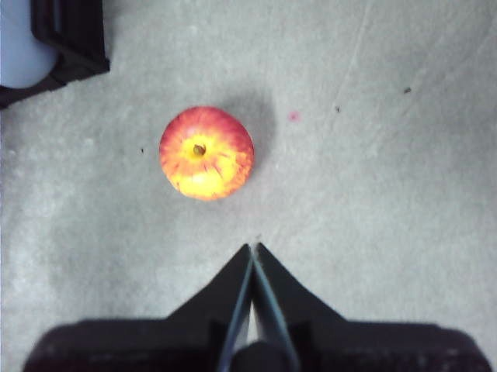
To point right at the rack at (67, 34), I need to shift 18 cm to the left and 9 cm up.
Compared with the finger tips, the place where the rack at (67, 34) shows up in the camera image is higher.
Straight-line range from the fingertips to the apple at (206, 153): 15 cm.
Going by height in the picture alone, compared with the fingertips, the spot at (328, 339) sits lower.
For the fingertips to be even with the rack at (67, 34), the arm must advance 26 cm.
